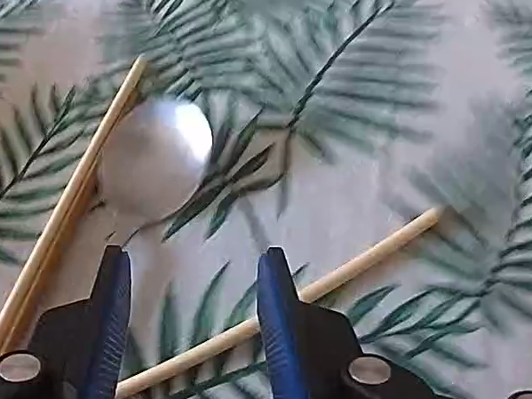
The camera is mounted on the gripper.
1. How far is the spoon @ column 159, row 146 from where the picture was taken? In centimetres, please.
Approx. 21.5cm
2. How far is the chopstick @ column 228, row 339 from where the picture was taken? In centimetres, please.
Approx. 16.8cm
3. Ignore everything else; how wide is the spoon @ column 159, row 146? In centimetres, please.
Approx. 5.1cm
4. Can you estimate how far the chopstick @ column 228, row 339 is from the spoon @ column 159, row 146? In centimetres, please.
Approx. 8.1cm
